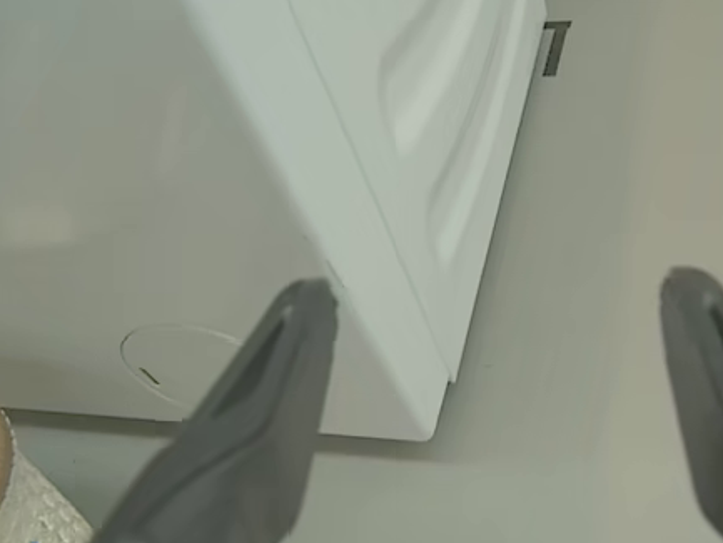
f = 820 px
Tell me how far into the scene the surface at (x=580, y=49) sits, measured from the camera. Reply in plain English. 71cm from the camera.
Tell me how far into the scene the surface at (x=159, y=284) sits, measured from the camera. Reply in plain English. 41cm from the camera.
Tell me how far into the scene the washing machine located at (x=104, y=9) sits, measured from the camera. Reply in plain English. 28cm from the camera.
